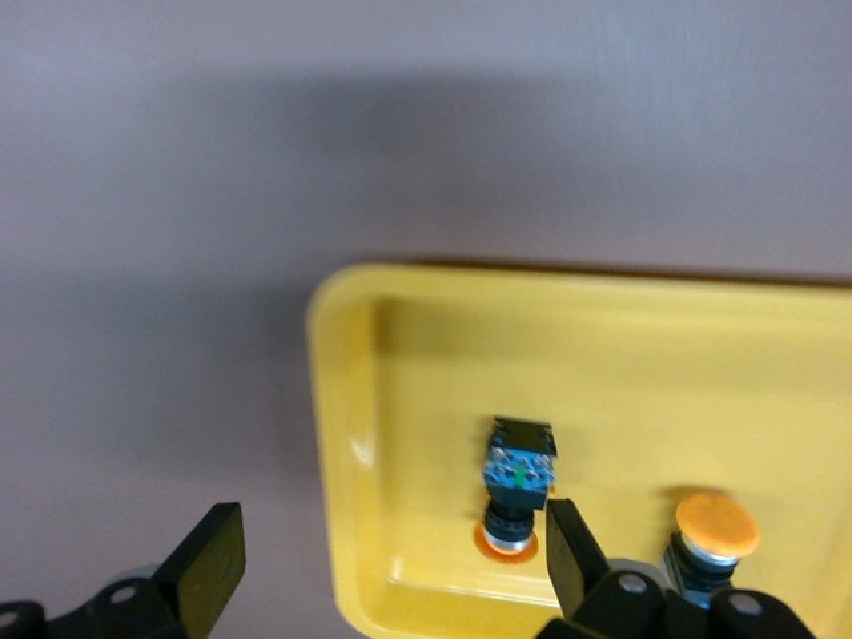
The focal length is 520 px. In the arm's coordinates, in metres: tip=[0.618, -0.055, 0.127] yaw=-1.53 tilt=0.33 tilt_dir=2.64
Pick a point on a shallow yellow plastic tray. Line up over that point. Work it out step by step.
Shallow yellow plastic tray: at (675, 386)
Spot straight below the gripper: (447, 340)
Error right in the picture ~ 0.121 m
Error up in the picture ~ -0.020 m
Picture right, in the arm's axes = (cos(yaw), sin(yaw)) = (cos(-1.53), sin(-1.53)) = (0.041, -0.999)
Picture up, in the arm's axes = (-sin(yaw), cos(yaw)) = (0.999, 0.041)
Move = error right * picture right + error up * picture up = 0.121 * (0.041, -0.999) + (-0.020) * (0.999, 0.041) = (-0.015, -0.122) m
New position = tip + move = (0.618, -0.055) + (-0.015, -0.122) = (0.603, -0.177) m
Distance to move = sqrt((-0.015)**2 + (-0.122)**2) = 0.123 m
Lined up to begin with (within 0.02 m)? 0.123 >= 0.02, so no
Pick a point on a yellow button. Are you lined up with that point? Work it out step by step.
Yellow button: at (716, 525)
Spot straight below the gripper: (447, 340)
Error right in the picture ~ 0.149 m
Error up in the picture ~ -0.088 m
Picture right, in the arm's axes = (cos(yaw), sin(yaw)) = (cos(-1.53), sin(-1.53)) = (0.041, -0.999)
Picture up, in the arm's axes = (-sin(yaw), cos(yaw)) = (0.999, 0.041)
Move = error right * picture right + error up * picture up = 0.149 * (0.041, -0.999) + (-0.088) * (0.999, 0.041) = (-0.082, -0.152) m
New position = tip + move = (0.618, -0.055) + (-0.082, -0.152) = (0.536, -0.207) m
Distance to move = sqrt((-0.082)**2 + (-0.152)**2) = 0.173 m
Lined up (within 0.02 m)? 0.173 >= 0.02, so no
